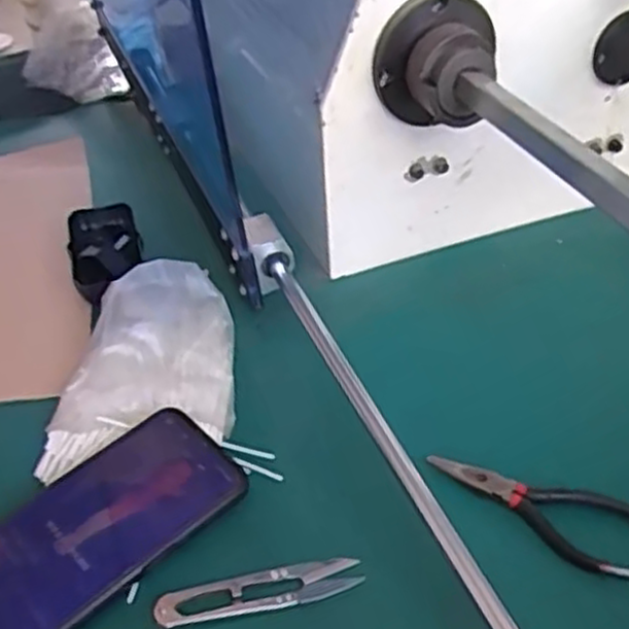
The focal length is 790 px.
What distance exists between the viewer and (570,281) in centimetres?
62.7

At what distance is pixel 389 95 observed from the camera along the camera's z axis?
54.2 cm

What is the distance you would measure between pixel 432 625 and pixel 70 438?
0.245m

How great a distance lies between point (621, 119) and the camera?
640 millimetres

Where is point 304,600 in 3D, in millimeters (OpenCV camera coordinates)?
(-5, 147, 401)

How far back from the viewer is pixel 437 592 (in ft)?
1.300

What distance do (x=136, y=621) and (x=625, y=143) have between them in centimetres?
52.6

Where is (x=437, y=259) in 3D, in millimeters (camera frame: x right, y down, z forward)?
(99, -44, 636)

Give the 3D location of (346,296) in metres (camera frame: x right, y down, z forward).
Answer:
(0.025, -0.013, 0.615)

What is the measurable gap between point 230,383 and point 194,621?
6.59 inches

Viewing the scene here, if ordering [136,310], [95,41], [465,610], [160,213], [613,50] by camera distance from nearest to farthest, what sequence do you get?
[465,610], [136,310], [613,50], [160,213], [95,41]

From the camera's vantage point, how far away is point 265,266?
560 millimetres

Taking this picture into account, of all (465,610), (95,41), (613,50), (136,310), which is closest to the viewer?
(465,610)

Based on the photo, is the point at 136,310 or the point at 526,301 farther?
the point at 526,301

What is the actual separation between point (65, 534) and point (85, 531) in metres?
0.011

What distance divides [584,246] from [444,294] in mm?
126

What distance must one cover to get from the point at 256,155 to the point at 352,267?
0.239 metres

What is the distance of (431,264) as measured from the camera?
634mm

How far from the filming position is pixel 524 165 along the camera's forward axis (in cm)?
64.1

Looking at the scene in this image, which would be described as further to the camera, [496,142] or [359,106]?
[496,142]

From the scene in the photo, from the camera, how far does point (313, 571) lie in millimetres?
411

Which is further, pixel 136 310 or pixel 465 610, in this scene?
pixel 136 310

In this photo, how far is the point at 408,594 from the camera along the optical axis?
40.0cm
